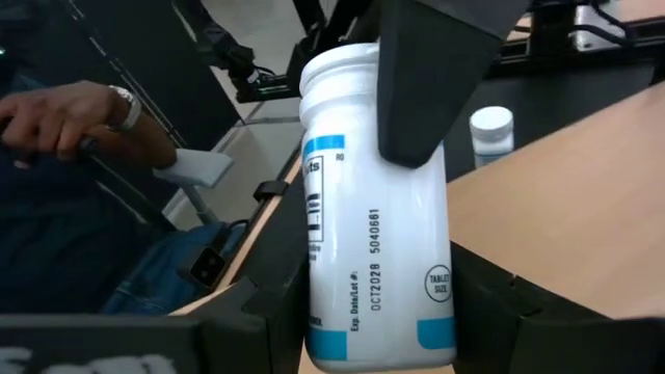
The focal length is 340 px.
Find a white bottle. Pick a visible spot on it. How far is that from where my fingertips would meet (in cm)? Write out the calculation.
Where the fingertips would meet: at (366, 245), depth ≈ 10.9 cm
White bottle: at (381, 321), depth ≈ 7.8 cm
Ahead = object depth - fingertip depth = 7.8 - 10.9 = -3.1 cm
Right of the fingertips ≈ 0.1 cm
Down from the fingertips ≈ 1.3 cm
Distance = √(ahead² + right² + down²) = √((-3.1)² + 0.1² + 1.3²) = 3.4 cm
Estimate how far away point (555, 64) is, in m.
0.48
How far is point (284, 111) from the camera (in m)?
2.66
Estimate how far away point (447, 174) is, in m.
0.42
